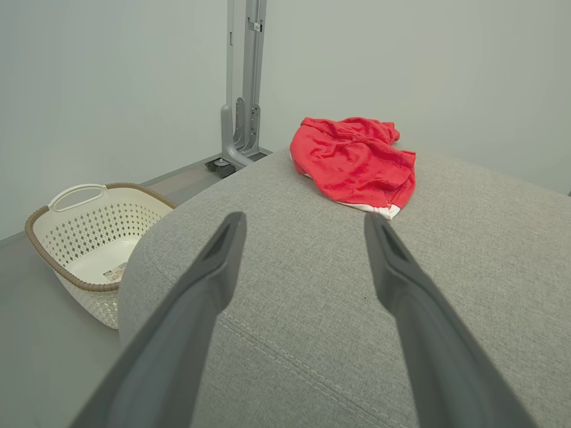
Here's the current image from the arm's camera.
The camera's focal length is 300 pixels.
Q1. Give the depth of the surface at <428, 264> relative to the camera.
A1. Approximately 27.7 cm.

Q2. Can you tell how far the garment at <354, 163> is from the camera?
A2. Approximately 38.4 cm.

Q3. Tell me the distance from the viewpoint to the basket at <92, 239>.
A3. Approximately 72.4 cm.

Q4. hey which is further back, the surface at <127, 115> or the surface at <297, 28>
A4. The surface at <297, 28>.

